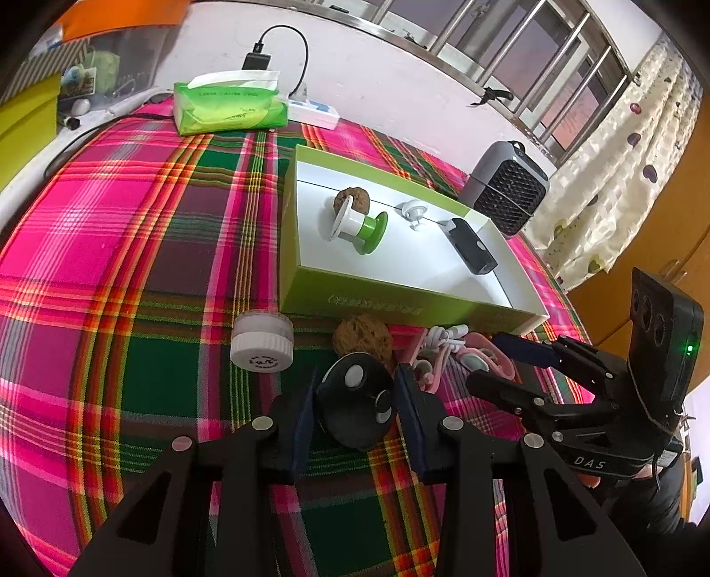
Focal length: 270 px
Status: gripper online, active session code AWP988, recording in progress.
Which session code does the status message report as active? AWP988
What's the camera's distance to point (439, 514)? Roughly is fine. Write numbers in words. ten centimetres
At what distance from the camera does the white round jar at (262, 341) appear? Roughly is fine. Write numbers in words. ten centimetres
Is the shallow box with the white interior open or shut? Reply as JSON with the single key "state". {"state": "open"}
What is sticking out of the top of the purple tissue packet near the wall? White tissue, but the packet is green
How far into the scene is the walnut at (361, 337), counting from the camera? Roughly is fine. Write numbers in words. thirteen centimetres
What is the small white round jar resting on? A plaid tablecloth
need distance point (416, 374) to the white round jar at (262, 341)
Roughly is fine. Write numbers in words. eight centimetres
